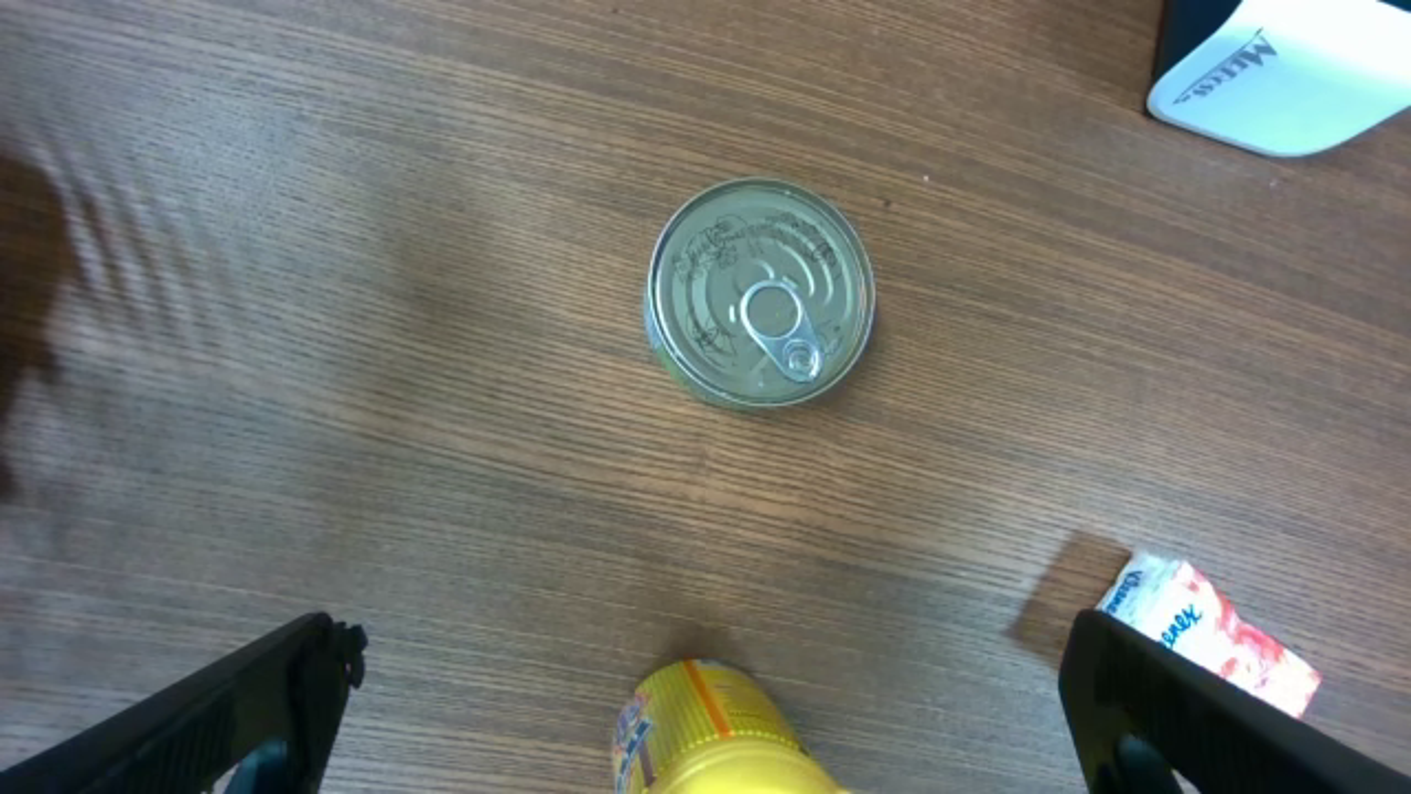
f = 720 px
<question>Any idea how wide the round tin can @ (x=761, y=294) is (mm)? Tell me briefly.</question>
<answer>Best guess: 75 millimeters.</answer>
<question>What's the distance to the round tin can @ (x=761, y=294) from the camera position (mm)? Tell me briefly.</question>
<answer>I'd estimate 234 millimeters.</answer>
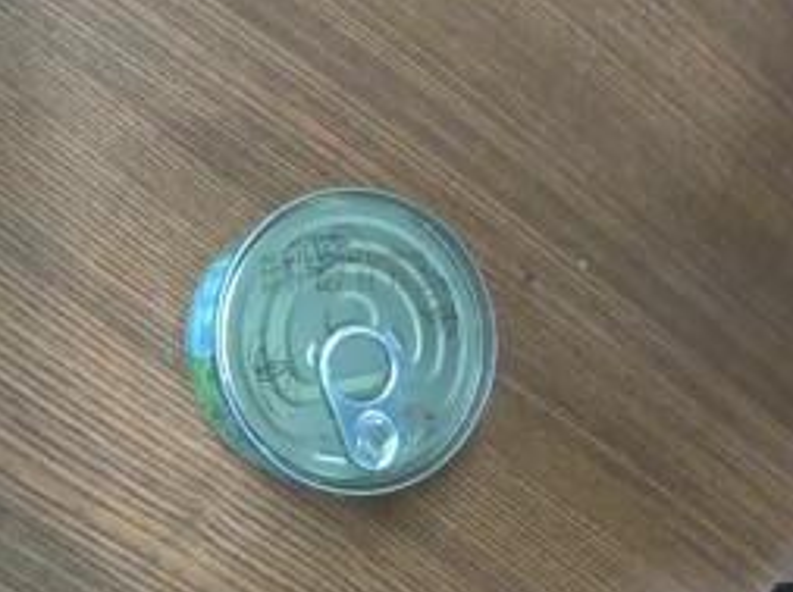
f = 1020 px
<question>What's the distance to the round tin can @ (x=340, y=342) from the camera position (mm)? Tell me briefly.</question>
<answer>I'd estimate 251 millimeters.</answer>
